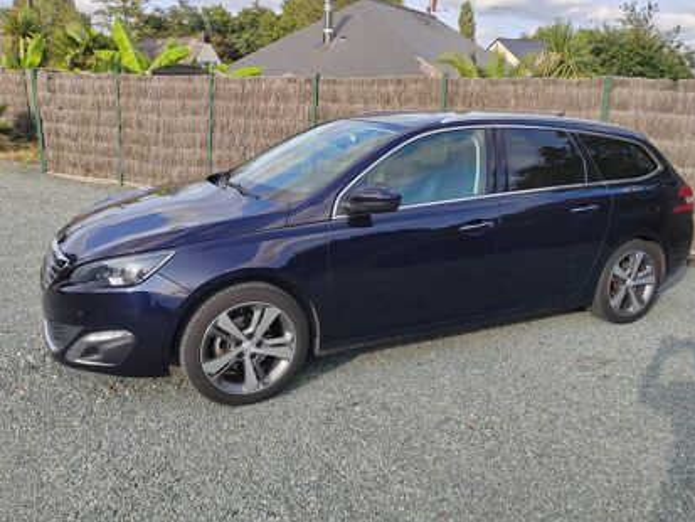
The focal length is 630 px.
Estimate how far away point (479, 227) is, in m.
3.542
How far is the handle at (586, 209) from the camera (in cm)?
400.3
